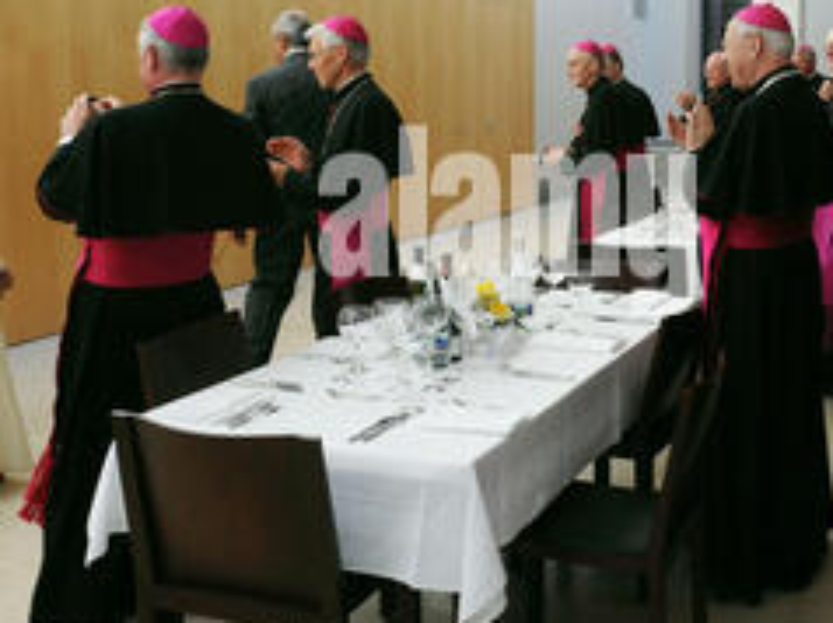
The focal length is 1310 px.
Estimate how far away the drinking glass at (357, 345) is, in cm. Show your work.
Edge pixels: (355, 306), (351, 375)
Actual span: about 19.4 cm
Span in the image = sqrt((355 - 351)^2 + (375 - 306)^2) = 69 px
Depth = focal length * actual span / span in the image = 1310 * 19.4 / 69 = 368.3 cm
